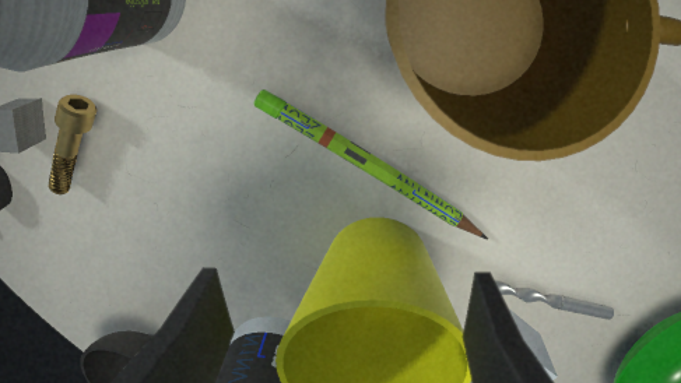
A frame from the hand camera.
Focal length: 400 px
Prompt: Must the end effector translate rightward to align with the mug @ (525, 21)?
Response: Yes

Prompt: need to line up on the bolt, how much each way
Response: Left by 0.166 m; up by 0.025 m

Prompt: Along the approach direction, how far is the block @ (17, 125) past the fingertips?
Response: 0.091 m

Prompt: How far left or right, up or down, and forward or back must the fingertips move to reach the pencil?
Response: Right by 0.001 m; up by 0.001 m; forward by 0.104 m

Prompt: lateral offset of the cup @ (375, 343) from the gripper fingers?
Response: Right by 0.006 m

